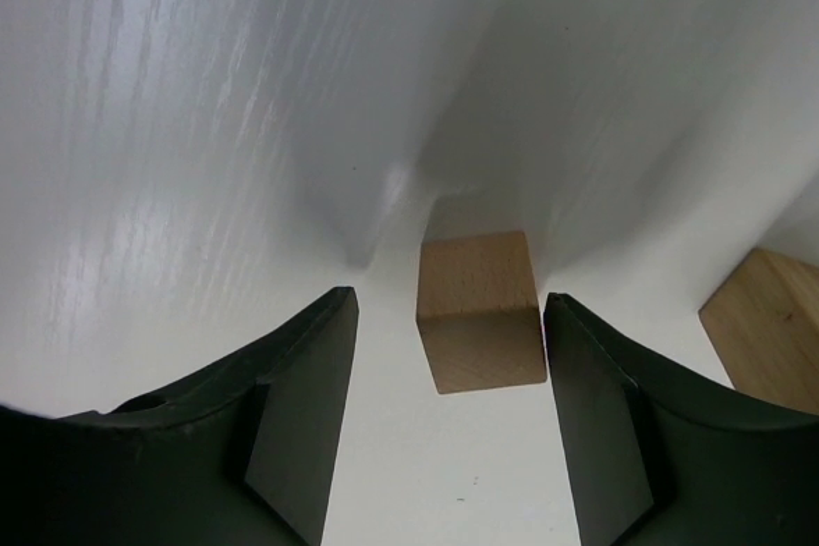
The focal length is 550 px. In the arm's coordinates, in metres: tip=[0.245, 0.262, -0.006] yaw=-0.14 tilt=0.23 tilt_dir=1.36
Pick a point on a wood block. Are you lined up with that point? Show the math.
Wood block: at (478, 300)
Spot straight below the gripper: (445, 306)
Error right in the picture ≈ 0.008 m
Error up in the picture ≈ 0.014 m
Picture right, in the arm's axes = (cos(yaw), sin(yaw)) = (cos(-0.14), sin(-0.14)) = (0.990, -0.140)
Picture up, in the arm's axes = (-sin(yaw), cos(yaw)) = (0.140, 0.990)
Move = error right · picture right + error up · picture up = 0.008 · (0.990, -0.140) + 0.014 · (0.140, 0.990) = (0.010, 0.013) m
Target = tip + move = (0.245, 0.262) + (0.010, 0.013) = (0.255, 0.275) m
Distance to move = √(0.010² + 0.013²) = 0.016 m
Lined up (within 0.02 m)? 0.016 < 0.02, so yes
